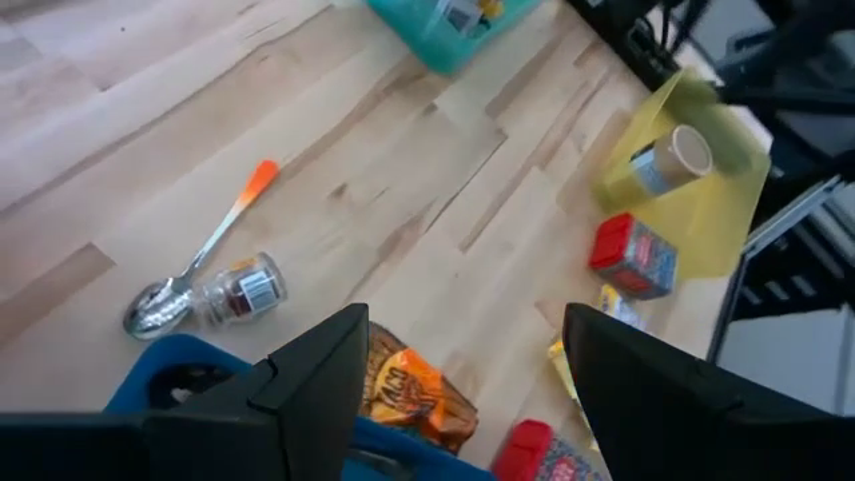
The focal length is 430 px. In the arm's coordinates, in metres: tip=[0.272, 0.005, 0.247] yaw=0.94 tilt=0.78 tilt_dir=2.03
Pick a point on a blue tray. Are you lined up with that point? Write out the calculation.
Blue tray: pixel (175, 388)
Spot straight below the gripper: (307, 368)
Error right in the image ≈ -0.085 m
Error up in the image ≈ -0.015 m
Image right, in the arm's axes = (cos(yaw), sin(yaw)) = (cos(0.94), sin(0.94)) = (0.590, 0.808)
Image up, in the arm's axes = (-sin(yaw), cos(yaw)) = (-0.808, 0.590)
Move = error right * image right + error up * image up = -0.085 * (0.590, 0.808) + (-0.015) * (-0.808, 0.590) = (-0.038, -0.078) m
Target = tip + move = (0.272, 0.005) + (-0.038, -0.078) = (0.234, -0.073) m
Length of the move = sqrt((-0.038)^2 + (-0.078)^2) = 0.087 m
Lined up (within 0.02 m)? 0.087 >= 0.02, so no
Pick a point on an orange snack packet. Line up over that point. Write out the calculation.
Orange snack packet: pixel (406, 393)
Spot straight below the gripper: (307, 368)
Error right in the image ≈ 0.077 m
Error up in the image ≈ -0.018 m
Image right, in the arm's axes = (cos(yaw), sin(yaw)) = (cos(0.94), sin(0.94)) = (0.590, 0.808)
Image up, in the arm's axes = (-sin(yaw), cos(yaw)) = (-0.808, 0.590)
Move = error right * image right + error up * image up = 0.077 * (0.590, 0.808) + (-0.018) * (-0.808, 0.590) = (0.060, 0.052) m
Target = tip + move = (0.272, 0.005) + (0.060, 0.052) = (0.332, 0.057) m
Length of the move = sqrt(0.060^2 + 0.052^2) = 0.079 m
Lined up to begin with (within 0.02 m)? 0.079 >= 0.02, so no
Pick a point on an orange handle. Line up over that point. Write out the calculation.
Orange handle: pixel (201, 254)
Spot straight below the gripper: (307, 368)
Error right in the image ≈ -0.086 m
Error up in the image ≈ 0.082 m
Image right, in the arm's axes = (cos(yaw), sin(yaw)) = (cos(0.94), sin(0.94)) = (0.590, 0.808)
Image up, in the arm's axes = (-sin(yaw), cos(yaw)) = (-0.808, 0.590)
Move = error right * image right + error up * image up = -0.086 * (0.590, 0.808) + 0.082 * (-0.808, 0.590) = (-0.117, -0.021) m
Target = tip + move = (0.272, 0.005) + (-0.117, -0.021) = (0.155, -0.016) m
Length of the move = sqrt((-0.117)^2 + (-0.021)^2) = 0.119 m
Lined up to begin with (within 0.02 m)? 0.119 >= 0.02, so no
